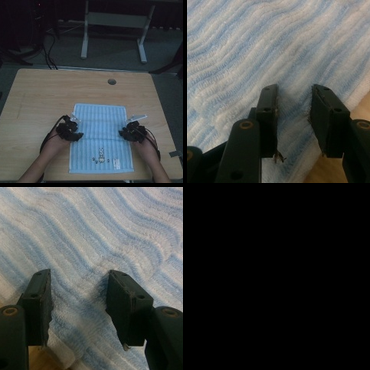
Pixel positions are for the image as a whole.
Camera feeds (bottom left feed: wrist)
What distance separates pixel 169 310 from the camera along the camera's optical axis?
76mm

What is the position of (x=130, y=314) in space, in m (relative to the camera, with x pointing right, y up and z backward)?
(0.016, -0.015, -0.077)

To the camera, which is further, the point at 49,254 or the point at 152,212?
the point at 152,212

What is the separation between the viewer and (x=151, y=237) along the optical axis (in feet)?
0.392

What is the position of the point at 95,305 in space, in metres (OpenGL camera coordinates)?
(0.002, -0.015, -0.097)

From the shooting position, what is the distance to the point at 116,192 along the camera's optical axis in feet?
0.452

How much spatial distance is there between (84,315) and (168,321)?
4.0cm

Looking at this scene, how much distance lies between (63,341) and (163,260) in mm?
81

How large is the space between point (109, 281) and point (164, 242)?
50 mm

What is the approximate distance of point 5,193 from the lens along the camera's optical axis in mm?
111

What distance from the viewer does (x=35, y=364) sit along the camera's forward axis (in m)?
0.088

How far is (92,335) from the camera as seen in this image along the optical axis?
0.092 m

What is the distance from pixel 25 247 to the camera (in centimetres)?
9.4

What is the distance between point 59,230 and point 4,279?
1.76 inches

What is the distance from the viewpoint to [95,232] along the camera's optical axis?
4.48 inches

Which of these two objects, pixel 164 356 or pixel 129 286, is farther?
pixel 129 286

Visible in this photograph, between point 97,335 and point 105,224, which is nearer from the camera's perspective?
point 97,335
